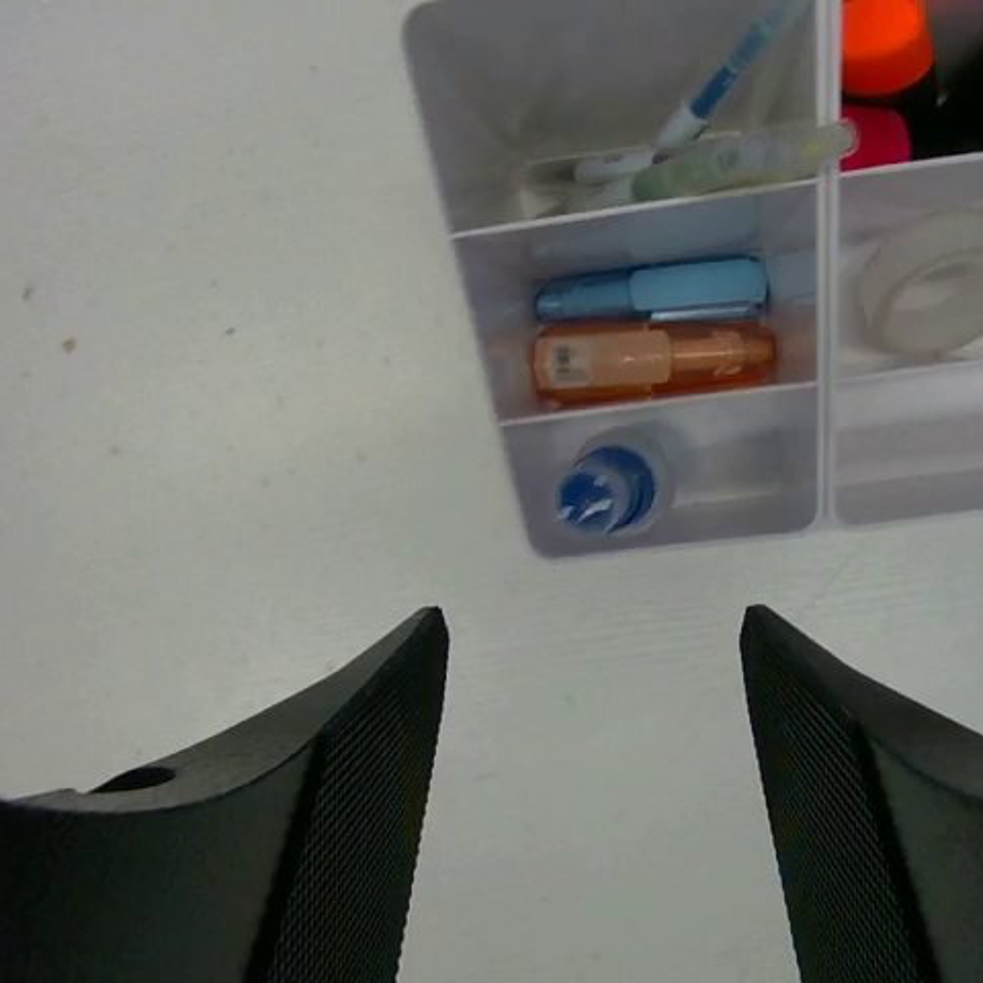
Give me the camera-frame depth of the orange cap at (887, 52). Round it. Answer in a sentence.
The depth is 8 inches.

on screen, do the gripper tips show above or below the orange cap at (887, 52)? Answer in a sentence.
The gripper tips appear below the orange cap at (887, 52) in the camera image.

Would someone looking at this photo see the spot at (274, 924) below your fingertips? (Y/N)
Y.

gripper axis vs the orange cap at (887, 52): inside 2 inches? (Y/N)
N

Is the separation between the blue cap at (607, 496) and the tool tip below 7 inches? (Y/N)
Y

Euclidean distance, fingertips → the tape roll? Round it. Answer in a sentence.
The gap is 8 inches.

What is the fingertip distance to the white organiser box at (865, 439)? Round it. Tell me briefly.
approx 8 inches

